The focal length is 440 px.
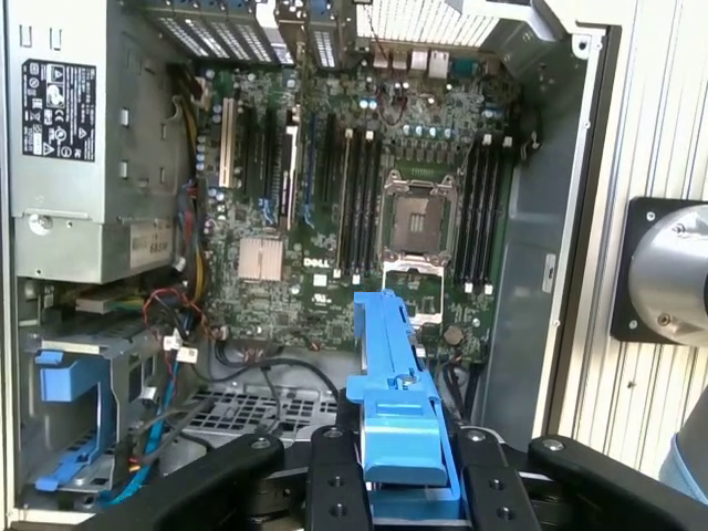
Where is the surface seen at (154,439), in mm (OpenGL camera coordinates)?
(-176, -148, -384)

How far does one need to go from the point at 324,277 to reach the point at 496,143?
0.224m

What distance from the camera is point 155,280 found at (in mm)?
440

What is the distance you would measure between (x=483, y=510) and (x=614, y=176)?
50.0 centimetres

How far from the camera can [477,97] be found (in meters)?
0.441

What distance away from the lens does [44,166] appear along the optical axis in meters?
0.306

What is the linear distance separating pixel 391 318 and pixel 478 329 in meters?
0.301

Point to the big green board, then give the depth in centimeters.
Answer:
(332, 211), 45.8 centimeters

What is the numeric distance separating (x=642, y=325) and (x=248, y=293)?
440 mm

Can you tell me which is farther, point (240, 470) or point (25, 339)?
point (25, 339)

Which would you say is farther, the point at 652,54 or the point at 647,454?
the point at 647,454

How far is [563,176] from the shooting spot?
33.5 cm

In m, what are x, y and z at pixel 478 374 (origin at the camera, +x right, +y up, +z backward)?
(0.141, -0.116, -0.494)

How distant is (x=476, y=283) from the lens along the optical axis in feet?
1.527

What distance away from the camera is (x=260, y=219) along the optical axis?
45.9 centimetres

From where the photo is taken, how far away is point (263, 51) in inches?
15.77

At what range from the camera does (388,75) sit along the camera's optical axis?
43.4 cm

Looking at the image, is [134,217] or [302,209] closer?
[134,217]
